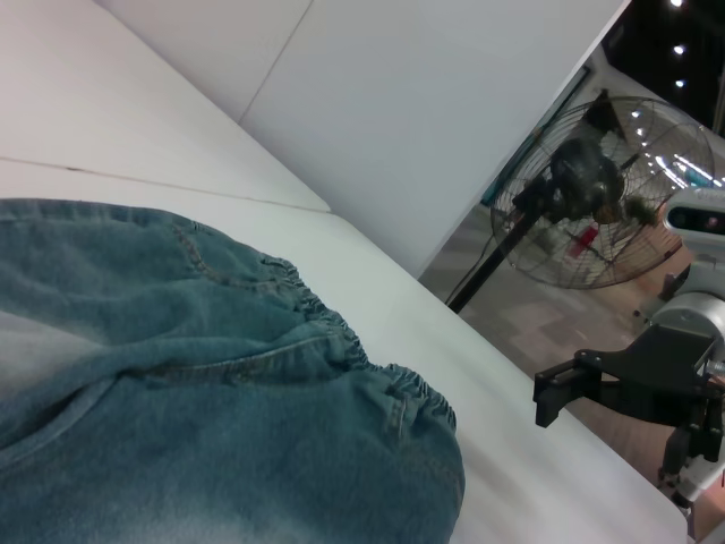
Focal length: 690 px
What's the camera depth reading for the spot at pixel (190, 169)? Use centimetres. Digits only.
75.2

What is the distance between the camera and the waist at (340, 340)? Use centimetres. Digits only. Not visible? Then just say "missing".
51.0

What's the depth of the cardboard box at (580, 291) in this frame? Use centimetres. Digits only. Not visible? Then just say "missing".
missing

